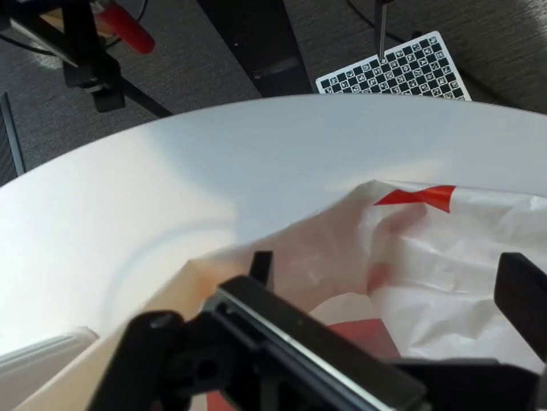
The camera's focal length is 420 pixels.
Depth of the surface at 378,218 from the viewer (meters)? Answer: Maybe 0.229 m.
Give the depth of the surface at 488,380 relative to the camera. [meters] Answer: Depth: 0.085 m.
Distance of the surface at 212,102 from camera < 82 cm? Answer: No
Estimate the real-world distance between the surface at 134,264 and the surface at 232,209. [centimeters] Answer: Straight line: 8.1 cm.
